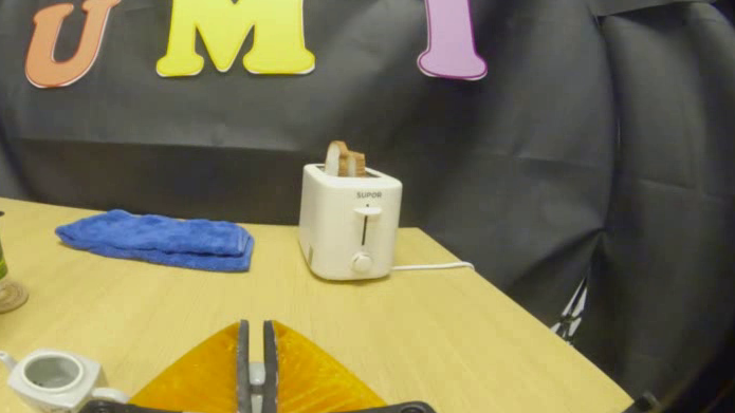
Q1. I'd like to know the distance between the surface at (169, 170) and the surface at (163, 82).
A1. 8.9 inches

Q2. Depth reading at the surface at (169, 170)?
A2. 24.5 inches

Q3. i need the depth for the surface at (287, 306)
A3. 15.7 inches

